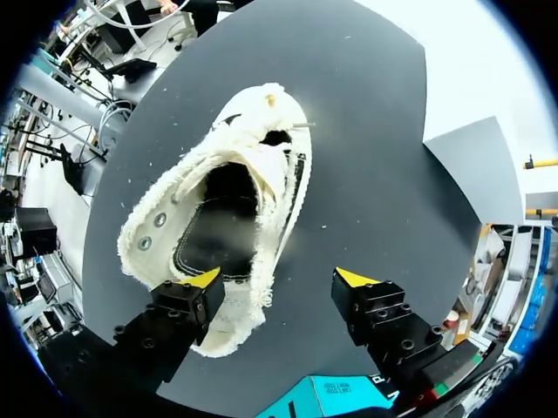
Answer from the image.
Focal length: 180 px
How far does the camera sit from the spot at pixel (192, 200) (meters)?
0.121 m

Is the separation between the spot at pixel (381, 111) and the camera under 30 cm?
yep

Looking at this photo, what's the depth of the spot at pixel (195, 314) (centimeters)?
6.6 cm

